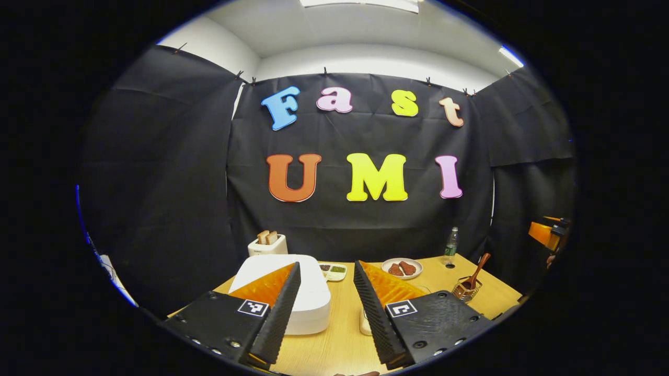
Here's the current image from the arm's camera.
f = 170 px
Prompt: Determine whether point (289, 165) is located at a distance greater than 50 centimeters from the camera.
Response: yes

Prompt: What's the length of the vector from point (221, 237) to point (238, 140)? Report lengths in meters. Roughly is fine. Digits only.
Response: 0.65

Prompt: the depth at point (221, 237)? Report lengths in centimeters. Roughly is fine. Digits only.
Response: 76

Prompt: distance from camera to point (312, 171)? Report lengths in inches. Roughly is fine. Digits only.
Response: 35

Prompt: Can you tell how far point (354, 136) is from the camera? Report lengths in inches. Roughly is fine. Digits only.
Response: 34

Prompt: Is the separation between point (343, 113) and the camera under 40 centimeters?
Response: no

